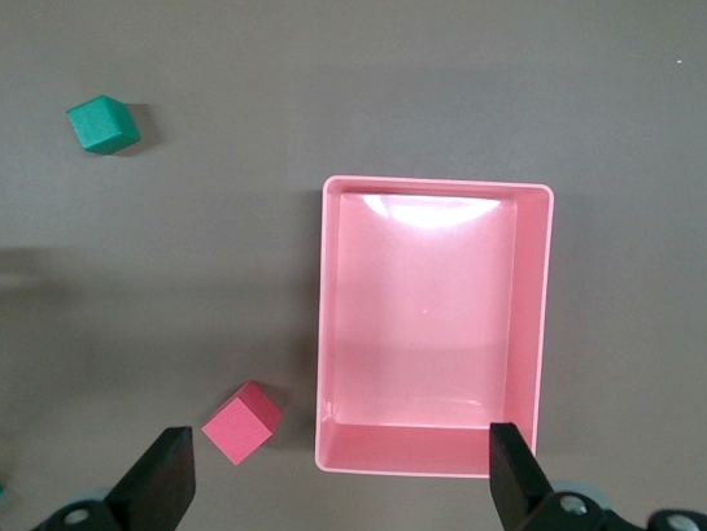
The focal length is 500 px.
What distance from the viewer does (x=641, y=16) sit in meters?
0.573

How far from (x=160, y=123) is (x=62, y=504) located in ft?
1.696

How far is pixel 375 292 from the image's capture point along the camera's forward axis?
2.063 feet

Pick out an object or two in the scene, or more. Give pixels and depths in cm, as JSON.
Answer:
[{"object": "glossy pink bin", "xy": [537, 313], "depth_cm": 53.8}]

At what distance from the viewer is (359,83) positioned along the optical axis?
0.601m

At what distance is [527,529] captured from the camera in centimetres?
10.0

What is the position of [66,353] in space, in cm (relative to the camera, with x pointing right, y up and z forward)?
(-36.9, -11.3, 66.2)

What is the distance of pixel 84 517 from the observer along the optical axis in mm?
106

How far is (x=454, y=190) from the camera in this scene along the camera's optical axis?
0.570 metres

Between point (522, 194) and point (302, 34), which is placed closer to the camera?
point (522, 194)

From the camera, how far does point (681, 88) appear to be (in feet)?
1.904

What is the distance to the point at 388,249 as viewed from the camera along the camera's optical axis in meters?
0.622

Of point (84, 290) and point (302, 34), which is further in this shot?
point (84, 290)

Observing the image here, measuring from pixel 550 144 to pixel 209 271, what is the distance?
1.479 feet

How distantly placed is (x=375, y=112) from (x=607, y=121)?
0.283m

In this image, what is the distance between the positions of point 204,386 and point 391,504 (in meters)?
0.288

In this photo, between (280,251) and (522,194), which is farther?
(280,251)

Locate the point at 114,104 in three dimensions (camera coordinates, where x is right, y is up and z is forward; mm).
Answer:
(-278, 188, 588)
